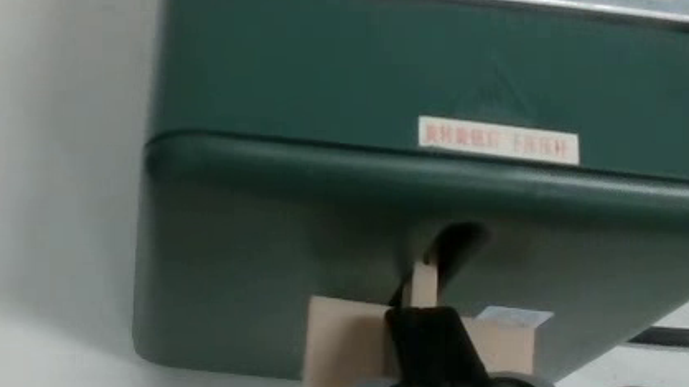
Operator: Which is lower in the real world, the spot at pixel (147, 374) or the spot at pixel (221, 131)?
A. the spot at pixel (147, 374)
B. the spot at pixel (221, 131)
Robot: A
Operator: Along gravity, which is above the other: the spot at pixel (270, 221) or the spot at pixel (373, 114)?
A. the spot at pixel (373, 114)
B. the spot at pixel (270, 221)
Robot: A
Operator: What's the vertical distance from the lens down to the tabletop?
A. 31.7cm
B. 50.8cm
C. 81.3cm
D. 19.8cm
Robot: A
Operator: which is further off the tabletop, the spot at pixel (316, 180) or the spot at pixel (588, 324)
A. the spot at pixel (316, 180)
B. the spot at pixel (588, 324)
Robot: A
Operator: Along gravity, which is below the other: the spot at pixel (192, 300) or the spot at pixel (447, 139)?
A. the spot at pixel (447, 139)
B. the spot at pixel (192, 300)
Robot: B
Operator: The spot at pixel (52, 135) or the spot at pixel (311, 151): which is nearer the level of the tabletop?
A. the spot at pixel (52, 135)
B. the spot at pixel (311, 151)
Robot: A
